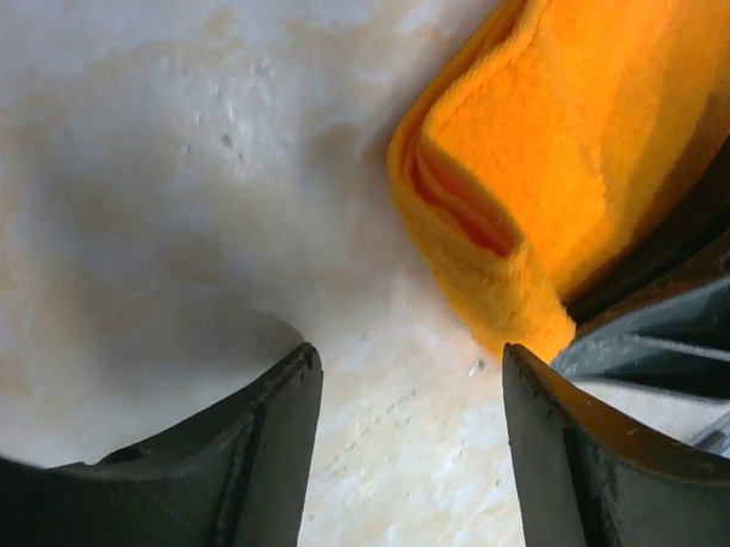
**Question:** How far off are the gripper fingertips from the half-rolled orange terry towel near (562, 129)?
**Answer:** 3.5 inches.

